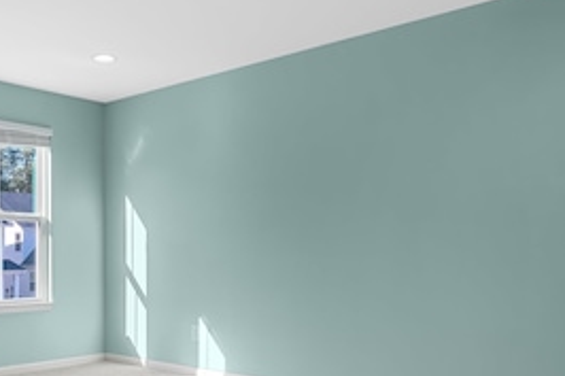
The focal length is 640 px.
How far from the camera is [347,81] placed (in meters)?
4.54

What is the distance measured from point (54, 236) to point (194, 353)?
1.61 m

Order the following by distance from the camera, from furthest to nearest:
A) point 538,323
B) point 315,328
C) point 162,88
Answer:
point 162,88 > point 315,328 > point 538,323

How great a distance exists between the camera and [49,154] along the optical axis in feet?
17.8

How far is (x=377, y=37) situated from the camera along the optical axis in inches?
175

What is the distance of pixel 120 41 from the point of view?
4311 millimetres

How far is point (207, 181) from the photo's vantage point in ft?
16.9

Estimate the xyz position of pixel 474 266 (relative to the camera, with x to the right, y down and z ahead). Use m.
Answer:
(1.08, 0.47, 3.93)

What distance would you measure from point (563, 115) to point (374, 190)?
1.12 m

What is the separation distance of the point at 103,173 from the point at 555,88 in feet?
12.3

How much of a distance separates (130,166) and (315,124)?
1905 millimetres

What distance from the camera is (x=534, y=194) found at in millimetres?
3792

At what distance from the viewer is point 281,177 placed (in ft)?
15.6

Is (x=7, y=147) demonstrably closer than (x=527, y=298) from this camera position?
No

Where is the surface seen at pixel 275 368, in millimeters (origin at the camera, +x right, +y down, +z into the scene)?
(-68, 1328, 4620)

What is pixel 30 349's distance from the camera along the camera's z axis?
504 centimetres

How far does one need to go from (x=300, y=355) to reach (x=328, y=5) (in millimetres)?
2309

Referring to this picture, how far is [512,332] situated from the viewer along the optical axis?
3.77 metres

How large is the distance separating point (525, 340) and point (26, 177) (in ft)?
13.1

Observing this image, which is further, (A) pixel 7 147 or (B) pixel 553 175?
(A) pixel 7 147

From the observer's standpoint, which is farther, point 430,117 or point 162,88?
point 162,88

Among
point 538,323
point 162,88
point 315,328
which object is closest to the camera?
point 538,323

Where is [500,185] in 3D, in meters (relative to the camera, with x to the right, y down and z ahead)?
(1.19, 0.01, 3.90)
